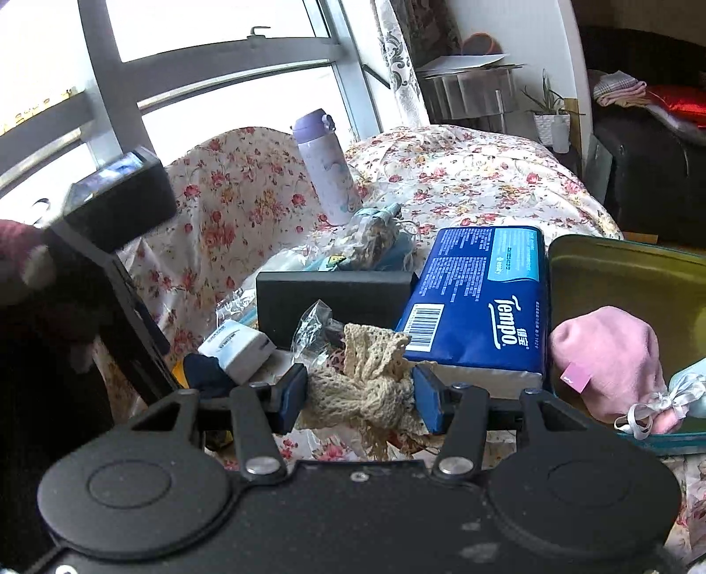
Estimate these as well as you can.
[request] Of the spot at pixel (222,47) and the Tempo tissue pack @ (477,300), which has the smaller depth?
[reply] Tempo tissue pack @ (477,300)
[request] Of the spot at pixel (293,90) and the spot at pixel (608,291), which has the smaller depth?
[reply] spot at pixel (608,291)
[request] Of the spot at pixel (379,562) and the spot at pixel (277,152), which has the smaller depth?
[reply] spot at pixel (379,562)
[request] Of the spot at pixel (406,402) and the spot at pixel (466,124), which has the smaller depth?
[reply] spot at pixel (406,402)
